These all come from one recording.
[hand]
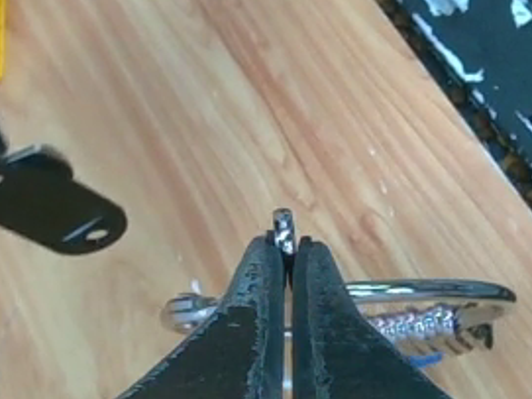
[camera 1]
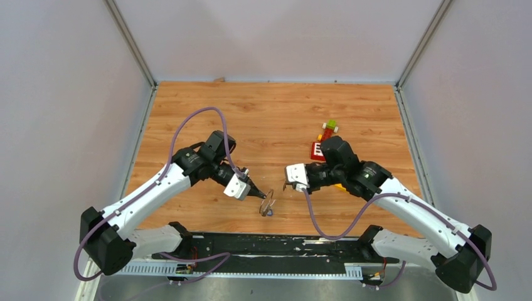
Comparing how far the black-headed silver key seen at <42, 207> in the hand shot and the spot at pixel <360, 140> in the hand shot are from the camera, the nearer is the black-headed silver key seen at <42, 207> in the hand shot.
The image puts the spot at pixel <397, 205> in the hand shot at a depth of 356 millimeters.
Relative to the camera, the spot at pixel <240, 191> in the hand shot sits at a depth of 384 millimeters.
